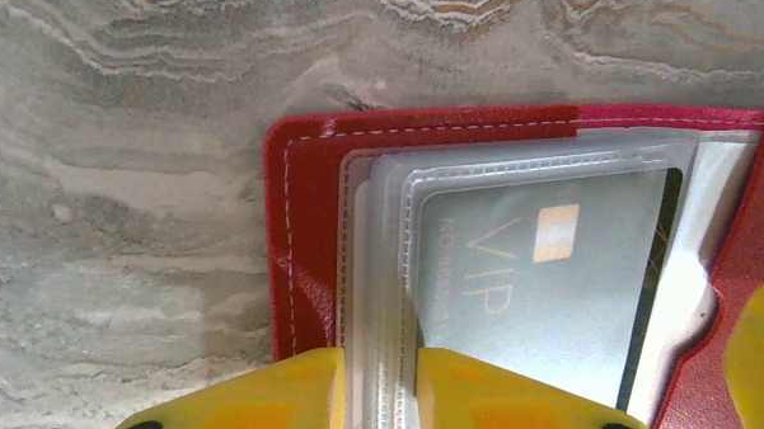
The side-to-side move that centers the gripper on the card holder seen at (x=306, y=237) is 0.013 metres left.
